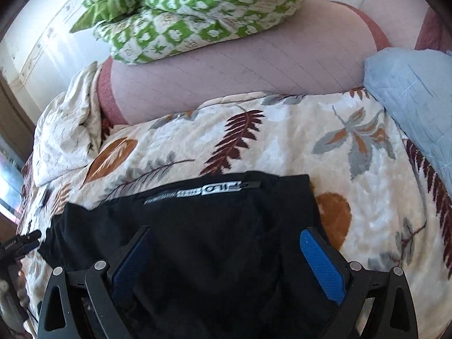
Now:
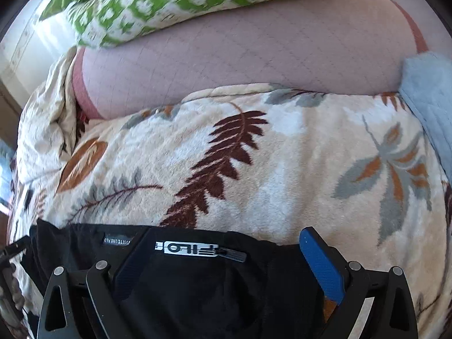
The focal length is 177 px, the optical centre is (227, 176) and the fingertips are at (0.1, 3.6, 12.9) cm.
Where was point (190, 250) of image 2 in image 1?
[222, 188]
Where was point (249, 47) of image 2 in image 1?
[247, 66]
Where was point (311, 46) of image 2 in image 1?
[290, 61]
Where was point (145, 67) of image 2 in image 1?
[169, 81]
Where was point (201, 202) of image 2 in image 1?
[225, 163]
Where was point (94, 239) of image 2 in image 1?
[135, 203]
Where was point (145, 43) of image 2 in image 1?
[169, 62]
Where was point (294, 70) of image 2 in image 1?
[280, 80]
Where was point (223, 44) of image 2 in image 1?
[228, 64]
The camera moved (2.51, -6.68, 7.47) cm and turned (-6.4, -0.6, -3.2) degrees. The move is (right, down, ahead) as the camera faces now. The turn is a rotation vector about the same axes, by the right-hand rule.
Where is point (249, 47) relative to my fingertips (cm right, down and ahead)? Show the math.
Same point in image 1: (247, 66)
Lens distortion: too large to triangulate
Estimated depth ≈ 18.6 cm
Right of the camera ≈ 2.9 cm
Down from the camera ≈ -16.9 cm
From the fingertips = (right, down, depth) − fingertips = (2.9, -16.9, 18.6) − (0.1, 3.6, 12.9) = (2.8, -20.5, 5.7) cm
Would closing now pinch that exact spot? no
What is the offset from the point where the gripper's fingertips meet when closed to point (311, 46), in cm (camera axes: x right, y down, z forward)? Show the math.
Same point in image 1: (290, 61)
Lens distortion: too large to triangulate
Estimated depth ≈ 16.7 cm
Right of the camera ≈ 11.1 cm
Down from the camera ≈ -17.2 cm
From the fingertips = (right, down, depth) − fingertips = (11.1, -17.2, 16.7) − (0.1, 3.6, 12.9) = (11.0, -20.8, 3.8) cm
Would closing now pinch that exact spot? no
